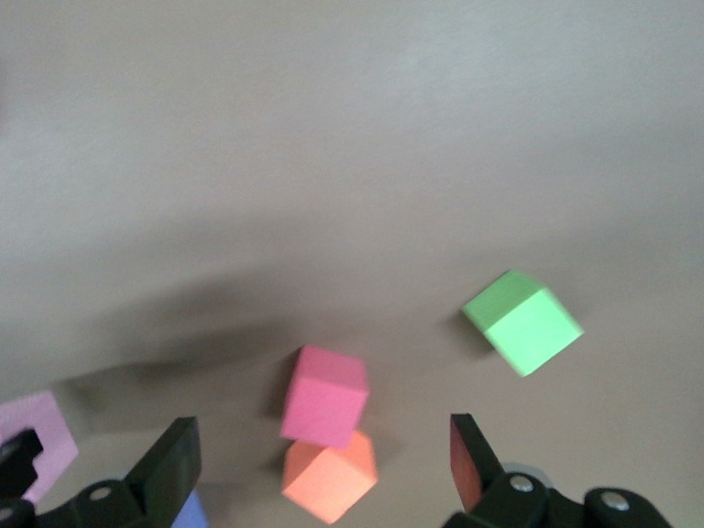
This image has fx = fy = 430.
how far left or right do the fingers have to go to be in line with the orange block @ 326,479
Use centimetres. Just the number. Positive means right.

-1.3

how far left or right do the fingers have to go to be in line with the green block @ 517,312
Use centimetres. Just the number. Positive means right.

14.5

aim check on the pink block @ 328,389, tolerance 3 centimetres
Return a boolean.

false

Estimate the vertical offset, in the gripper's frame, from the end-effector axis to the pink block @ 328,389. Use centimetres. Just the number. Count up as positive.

-6.7

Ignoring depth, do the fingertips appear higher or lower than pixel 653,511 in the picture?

higher

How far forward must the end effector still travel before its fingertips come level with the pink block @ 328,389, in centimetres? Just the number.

18.7

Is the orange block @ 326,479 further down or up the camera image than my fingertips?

down

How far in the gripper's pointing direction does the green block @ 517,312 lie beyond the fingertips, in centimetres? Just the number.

18.3

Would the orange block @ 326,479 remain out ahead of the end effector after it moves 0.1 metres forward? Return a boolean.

true

